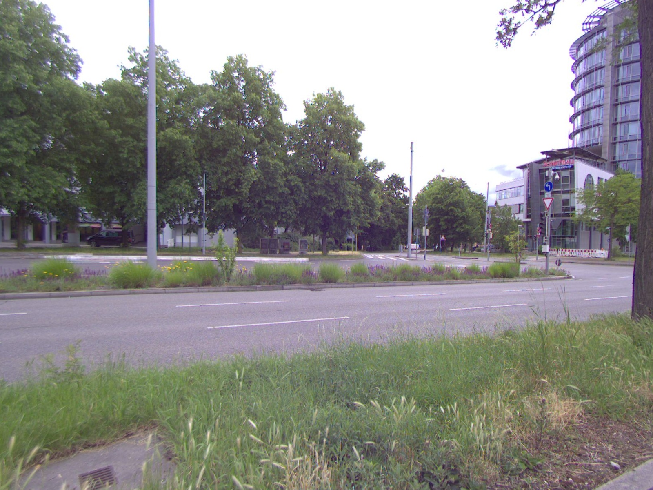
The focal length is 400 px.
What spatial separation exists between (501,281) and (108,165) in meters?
26.9

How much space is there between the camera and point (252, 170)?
101ft

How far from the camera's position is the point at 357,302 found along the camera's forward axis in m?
10.5

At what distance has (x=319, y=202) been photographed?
34192 mm

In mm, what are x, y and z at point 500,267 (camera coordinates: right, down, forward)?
(9255, 1139, 21256)

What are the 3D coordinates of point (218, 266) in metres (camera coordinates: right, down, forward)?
(-3.89, 0.74, 14.47)

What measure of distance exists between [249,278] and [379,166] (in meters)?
24.3

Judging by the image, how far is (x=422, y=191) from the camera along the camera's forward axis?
70.5m

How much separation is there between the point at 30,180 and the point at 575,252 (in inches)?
2351

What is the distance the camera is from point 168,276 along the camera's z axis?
13024 mm

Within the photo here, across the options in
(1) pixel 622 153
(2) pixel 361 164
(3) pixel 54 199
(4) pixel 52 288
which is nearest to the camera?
(4) pixel 52 288

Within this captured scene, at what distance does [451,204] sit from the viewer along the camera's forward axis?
199 ft

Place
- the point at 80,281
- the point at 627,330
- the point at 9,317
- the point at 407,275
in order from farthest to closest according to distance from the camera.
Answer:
the point at 407,275
the point at 80,281
the point at 9,317
the point at 627,330

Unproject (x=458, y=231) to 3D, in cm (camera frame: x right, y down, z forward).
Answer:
(2038, -203, 6189)

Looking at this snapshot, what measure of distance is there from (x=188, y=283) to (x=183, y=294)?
154 centimetres

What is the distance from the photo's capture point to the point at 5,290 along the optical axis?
10889mm

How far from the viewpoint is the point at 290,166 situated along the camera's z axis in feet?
109

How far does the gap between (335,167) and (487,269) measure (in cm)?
1590

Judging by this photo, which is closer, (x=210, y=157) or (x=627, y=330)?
(x=627, y=330)

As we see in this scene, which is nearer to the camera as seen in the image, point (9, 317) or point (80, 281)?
point (9, 317)

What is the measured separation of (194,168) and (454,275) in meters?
20.6

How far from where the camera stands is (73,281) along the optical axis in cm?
1209

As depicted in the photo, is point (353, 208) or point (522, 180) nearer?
point (353, 208)
